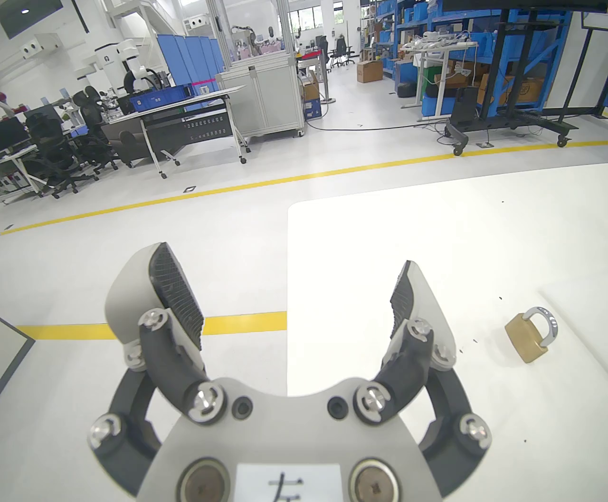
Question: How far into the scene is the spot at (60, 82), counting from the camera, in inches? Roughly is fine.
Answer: 171 in.

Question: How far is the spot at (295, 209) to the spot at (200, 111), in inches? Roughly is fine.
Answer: 108 in.

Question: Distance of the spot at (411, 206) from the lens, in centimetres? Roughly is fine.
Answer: 44 cm.

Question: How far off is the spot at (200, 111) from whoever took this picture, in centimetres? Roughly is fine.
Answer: 251 cm.

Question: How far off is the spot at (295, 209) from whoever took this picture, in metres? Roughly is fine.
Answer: 0.49 m.

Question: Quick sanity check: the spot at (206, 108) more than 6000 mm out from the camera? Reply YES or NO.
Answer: NO.

